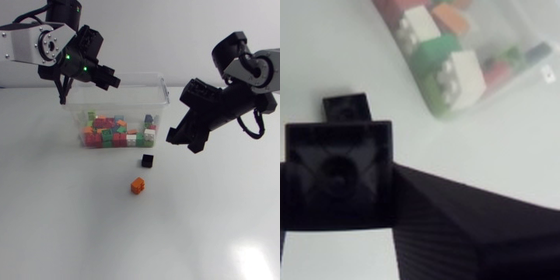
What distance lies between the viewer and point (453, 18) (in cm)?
20.7

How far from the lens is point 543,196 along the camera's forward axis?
0.302 meters

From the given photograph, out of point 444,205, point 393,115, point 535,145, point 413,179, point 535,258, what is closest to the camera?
point 535,258

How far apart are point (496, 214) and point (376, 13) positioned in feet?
0.910

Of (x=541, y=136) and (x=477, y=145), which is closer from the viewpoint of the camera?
(x=477, y=145)

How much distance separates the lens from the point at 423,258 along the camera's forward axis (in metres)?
0.076

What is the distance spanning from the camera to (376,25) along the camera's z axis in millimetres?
301

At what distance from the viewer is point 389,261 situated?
0.807ft

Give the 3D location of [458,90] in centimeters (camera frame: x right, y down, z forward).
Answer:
(2.7, -3.3, 24.2)

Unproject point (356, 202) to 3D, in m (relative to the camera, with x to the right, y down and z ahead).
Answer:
(-0.018, 0.018, 0.103)

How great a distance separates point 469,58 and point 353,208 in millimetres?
139

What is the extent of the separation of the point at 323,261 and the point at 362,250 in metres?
0.028

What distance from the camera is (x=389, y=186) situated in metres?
0.105

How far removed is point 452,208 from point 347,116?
19.0cm

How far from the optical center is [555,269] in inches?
1.96

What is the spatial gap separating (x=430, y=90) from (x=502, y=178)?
9.6 centimetres

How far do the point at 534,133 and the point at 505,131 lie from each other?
3.1 centimetres

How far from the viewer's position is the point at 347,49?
0.285 metres

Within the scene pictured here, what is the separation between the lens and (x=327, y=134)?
10.2 cm

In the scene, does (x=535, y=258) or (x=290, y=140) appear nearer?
(x=535, y=258)

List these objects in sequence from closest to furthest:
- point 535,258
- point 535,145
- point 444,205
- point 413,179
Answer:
1. point 535,258
2. point 444,205
3. point 413,179
4. point 535,145

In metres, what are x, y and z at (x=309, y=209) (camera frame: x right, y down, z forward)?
(-0.032, 0.021, 0.101)

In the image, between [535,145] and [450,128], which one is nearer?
[450,128]
